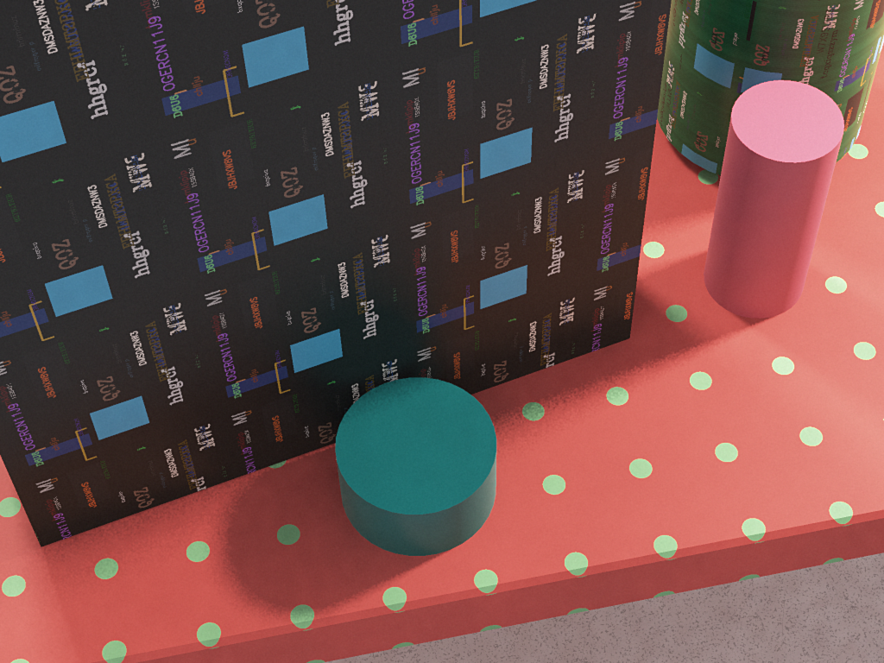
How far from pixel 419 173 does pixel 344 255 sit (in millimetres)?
35

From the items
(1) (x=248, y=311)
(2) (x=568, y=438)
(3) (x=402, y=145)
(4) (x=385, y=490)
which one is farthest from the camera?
(2) (x=568, y=438)

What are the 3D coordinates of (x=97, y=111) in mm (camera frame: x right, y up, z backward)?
(-85, 54, -410)

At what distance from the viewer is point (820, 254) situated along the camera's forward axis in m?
0.61

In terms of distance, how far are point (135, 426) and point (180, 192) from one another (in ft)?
0.33

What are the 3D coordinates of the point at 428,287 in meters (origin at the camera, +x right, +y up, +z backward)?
(-0.004, 0.014, -0.520)

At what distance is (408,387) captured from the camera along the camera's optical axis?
0.55 m

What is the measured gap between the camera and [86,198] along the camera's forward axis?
431 mm

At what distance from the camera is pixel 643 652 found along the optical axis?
1274 millimetres

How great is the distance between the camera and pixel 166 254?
46.0 centimetres

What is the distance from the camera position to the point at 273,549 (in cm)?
54.5

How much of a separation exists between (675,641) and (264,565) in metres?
0.79

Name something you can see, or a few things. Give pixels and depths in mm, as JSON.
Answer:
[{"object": "cylinder", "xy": [771, 197], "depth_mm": 543}]

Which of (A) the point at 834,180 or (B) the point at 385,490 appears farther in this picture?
(A) the point at 834,180

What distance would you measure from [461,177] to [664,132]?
178 mm

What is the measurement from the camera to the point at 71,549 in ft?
1.79

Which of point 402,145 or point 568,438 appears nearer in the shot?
point 402,145

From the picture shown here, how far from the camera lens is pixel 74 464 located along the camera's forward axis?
0.52 m
